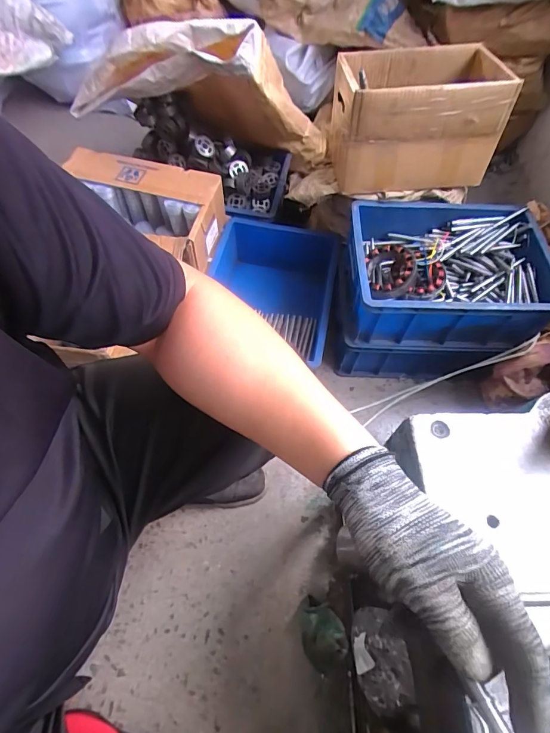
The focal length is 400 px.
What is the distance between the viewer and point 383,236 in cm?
94.3

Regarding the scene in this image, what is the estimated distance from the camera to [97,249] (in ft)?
0.931

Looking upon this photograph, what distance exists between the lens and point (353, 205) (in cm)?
87.8

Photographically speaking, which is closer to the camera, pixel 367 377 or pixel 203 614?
pixel 203 614

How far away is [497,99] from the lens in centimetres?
74.0

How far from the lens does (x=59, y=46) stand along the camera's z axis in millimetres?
1225

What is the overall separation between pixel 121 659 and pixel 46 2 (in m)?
1.699

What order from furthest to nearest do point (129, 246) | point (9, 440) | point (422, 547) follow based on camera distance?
1. point (129, 246)
2. point (9, 440)
3. point (422, 547)

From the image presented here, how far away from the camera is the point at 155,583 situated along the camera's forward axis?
75.1cm

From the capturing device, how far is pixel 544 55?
45.43 inches

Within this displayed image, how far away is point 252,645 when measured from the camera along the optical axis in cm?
70.6

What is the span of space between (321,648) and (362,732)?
0.123 metres

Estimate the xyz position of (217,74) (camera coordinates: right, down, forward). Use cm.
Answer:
(-12.1, -61.7, 83.7)

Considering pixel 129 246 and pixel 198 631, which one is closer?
pixel 129 246

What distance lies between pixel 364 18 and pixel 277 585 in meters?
1.528

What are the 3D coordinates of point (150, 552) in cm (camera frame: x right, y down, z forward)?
(-24.3, 36.4, 77.7)

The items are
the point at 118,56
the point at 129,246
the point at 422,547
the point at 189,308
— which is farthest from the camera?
the point at 118,56

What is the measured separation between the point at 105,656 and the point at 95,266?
728 millimetres

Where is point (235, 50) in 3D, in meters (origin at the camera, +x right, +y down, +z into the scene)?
(-0.074, -0.592, 0.743)

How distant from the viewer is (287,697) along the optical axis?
668 millimetres

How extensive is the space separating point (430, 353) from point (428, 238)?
0.272m

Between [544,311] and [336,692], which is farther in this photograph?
[544,311]

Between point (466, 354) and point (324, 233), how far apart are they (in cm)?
44.6
